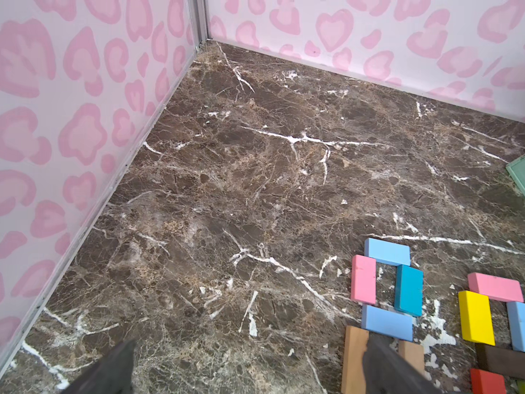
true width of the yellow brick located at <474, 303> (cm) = 3.9
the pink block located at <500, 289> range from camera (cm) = 34.0
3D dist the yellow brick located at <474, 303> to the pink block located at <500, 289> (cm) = 4.9
